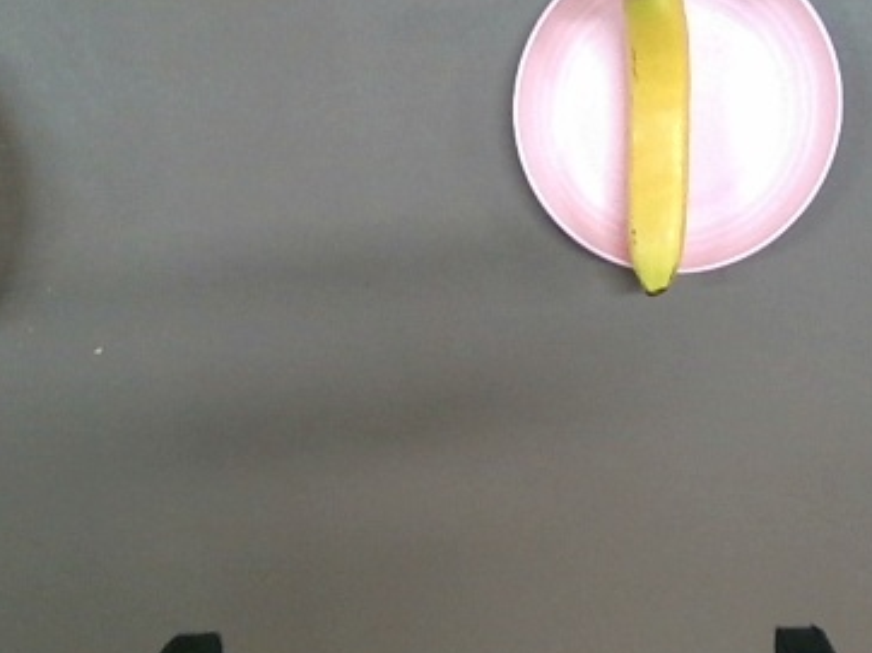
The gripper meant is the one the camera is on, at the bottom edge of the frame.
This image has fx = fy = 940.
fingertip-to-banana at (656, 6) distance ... 15.8 inches
